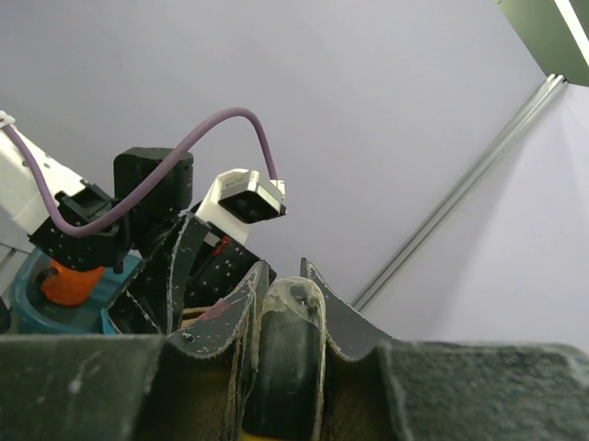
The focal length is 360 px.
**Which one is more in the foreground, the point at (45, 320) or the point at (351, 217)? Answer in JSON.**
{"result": "point at (45, 320)"}

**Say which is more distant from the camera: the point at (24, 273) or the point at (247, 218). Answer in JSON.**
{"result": "point at (24, 273)"}

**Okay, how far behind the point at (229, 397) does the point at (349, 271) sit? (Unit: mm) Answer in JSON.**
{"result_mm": 879}

